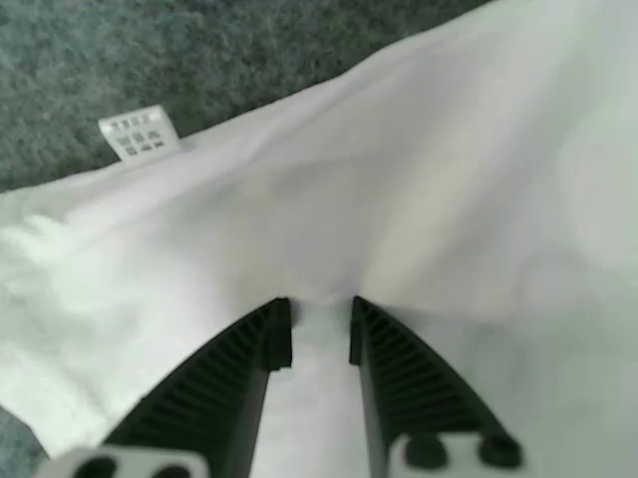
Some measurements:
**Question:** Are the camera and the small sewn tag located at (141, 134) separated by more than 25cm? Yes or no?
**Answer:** no

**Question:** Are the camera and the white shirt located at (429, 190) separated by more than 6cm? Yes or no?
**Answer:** yes

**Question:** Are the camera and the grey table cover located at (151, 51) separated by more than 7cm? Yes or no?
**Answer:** yes

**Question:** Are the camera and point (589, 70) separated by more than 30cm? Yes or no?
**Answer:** no

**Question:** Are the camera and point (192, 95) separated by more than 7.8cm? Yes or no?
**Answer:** yes

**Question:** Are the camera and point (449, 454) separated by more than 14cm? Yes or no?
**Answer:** no

